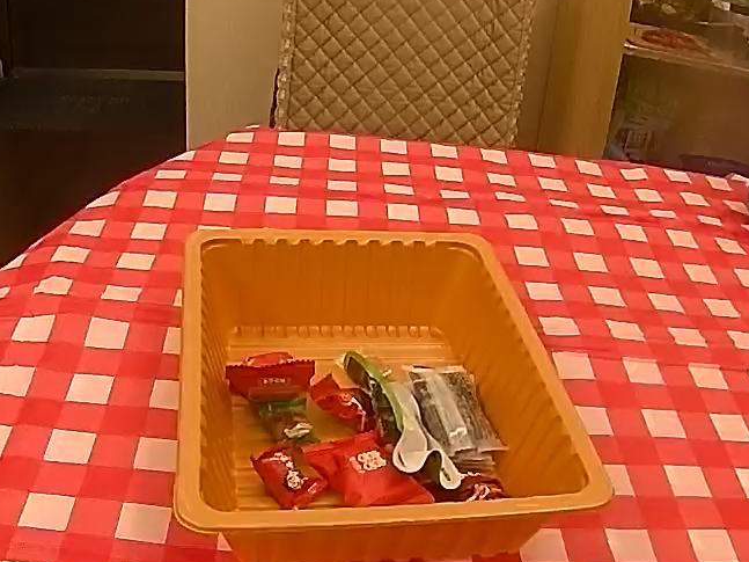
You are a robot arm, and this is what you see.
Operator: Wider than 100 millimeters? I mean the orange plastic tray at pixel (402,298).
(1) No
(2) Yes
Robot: 2
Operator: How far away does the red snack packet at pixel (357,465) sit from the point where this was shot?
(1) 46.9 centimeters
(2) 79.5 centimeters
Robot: 1
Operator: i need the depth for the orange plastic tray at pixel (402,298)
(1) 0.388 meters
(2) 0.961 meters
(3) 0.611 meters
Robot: 3
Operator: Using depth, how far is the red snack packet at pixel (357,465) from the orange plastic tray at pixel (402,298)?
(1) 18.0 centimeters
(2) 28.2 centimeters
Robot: 1
